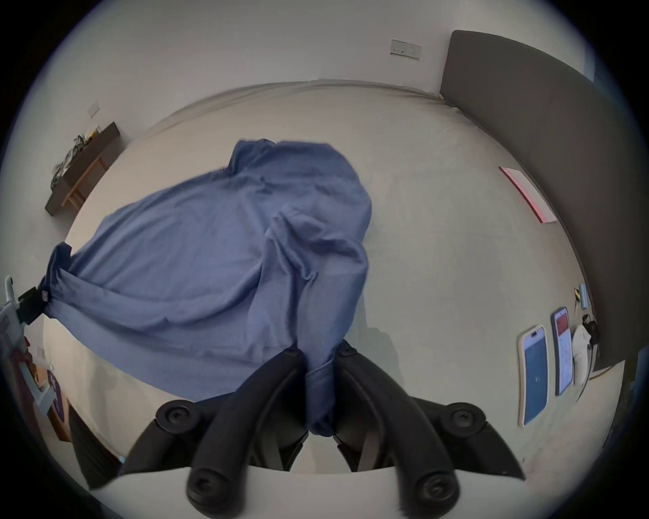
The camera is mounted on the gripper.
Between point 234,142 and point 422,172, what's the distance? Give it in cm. About 43.8 cm
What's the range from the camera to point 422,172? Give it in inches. About 12.3 in
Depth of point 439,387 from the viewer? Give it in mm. About 155 mm
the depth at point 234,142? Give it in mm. About 387 mm
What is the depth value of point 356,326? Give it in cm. About 19.2 cm
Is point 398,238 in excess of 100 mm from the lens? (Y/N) Y
